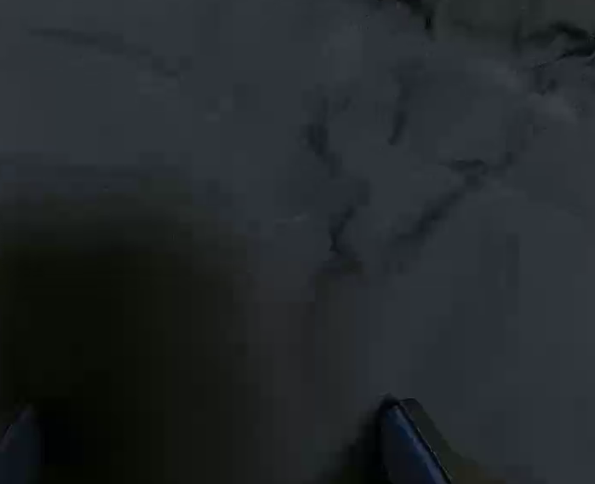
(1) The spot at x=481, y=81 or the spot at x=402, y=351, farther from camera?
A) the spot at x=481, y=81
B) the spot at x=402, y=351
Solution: A) the spot at x=481, y=81
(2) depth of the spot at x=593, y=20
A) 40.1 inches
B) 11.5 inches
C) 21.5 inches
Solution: B) 11.5 inches
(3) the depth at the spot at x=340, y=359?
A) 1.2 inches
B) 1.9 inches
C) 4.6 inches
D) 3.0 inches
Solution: C) 4.6 inches
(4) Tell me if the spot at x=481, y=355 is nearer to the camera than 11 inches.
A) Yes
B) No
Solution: A) Yes
